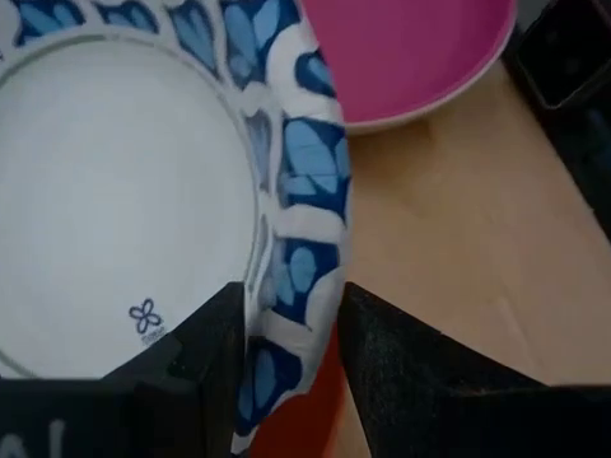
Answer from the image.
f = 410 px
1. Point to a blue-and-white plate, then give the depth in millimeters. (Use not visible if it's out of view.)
(91, 191), 156 mm
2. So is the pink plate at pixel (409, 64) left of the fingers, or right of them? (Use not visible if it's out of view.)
right
